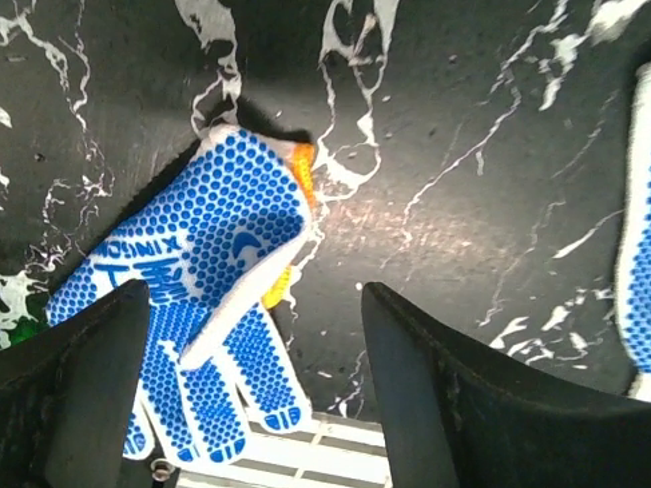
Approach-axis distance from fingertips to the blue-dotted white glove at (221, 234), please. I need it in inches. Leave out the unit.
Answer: 1.7
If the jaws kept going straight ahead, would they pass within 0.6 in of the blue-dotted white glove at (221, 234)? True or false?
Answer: false
